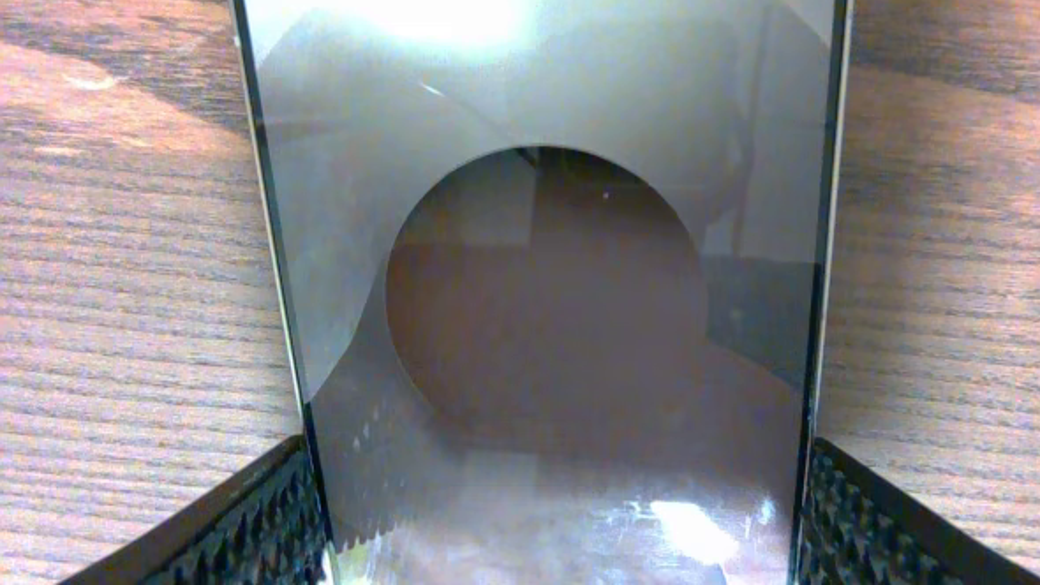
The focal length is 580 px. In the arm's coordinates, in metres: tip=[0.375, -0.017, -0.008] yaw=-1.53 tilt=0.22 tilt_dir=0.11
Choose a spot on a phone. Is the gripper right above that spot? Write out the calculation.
Phone: pixel (564, 303)
Where the gripper would land: (563, 471)
Error right in the picture ≈ 0.000 m
Error up in the picture ≈ 0.029 m
Picture right, in the arm's axes = (cos(yaw), sin(yaw)) = (cos(-1.53), sin(-1.53)) = (0.041, -0.999)
Picture up, in the arm's axes = (-sin(yaw), cos(yaw)) = (0.999, 0.041)
Move = error right × picture right + error up × picture up = 0.000 × (0.041, -0.999) + 0.029 × (0.999, 0.041) = (0.029, 0.001) m
Target = tip + move = (0.375, -0.017) + (0.029, 0.001) = (0.404, -0.016) m
Distance to move = √(0.029² + 0.001²) = 0.029 m
Lined up (within 0.02 m)? 0.029 ≥ 0.02, so no
